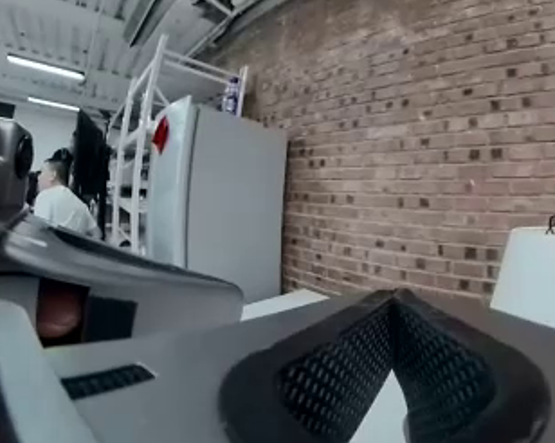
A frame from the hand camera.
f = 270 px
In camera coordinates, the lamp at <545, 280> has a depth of thirty-one centimetres.
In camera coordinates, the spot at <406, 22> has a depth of eighty-nine centimetres.
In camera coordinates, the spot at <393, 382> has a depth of fifty-seven centimetres.
